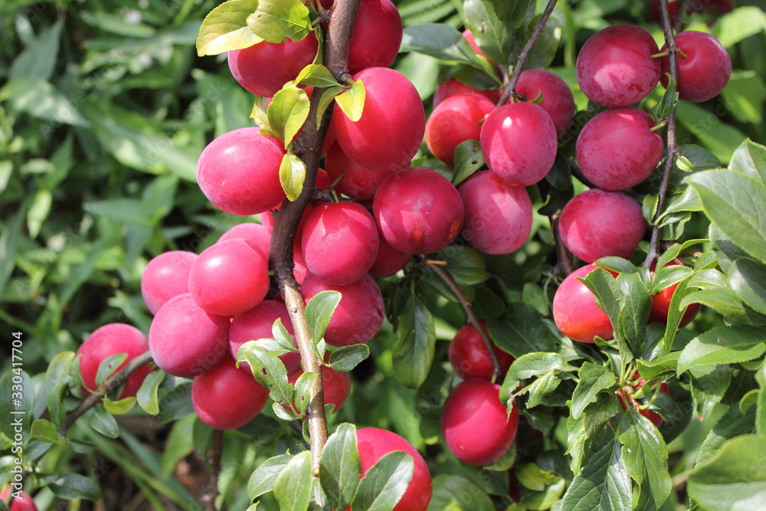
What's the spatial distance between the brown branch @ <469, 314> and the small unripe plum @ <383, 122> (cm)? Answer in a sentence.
I get 10.7 cm.
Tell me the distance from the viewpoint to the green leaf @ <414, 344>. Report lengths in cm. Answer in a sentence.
It's about 34.3 cm away.
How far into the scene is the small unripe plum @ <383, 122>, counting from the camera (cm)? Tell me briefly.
About 28.2 cm from the camera.
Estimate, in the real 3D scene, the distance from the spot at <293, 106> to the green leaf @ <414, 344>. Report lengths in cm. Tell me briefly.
Roughly 11.9 cm.
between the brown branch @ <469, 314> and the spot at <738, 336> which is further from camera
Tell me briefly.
the brown branch @ <469, 314>
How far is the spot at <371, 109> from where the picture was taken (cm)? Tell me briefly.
Around 28.1 cm.
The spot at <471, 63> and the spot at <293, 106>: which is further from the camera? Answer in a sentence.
My answer is the spot at <471, 63>.
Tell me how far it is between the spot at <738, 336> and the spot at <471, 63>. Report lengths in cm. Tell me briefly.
About 15.9 cm, straight-line.
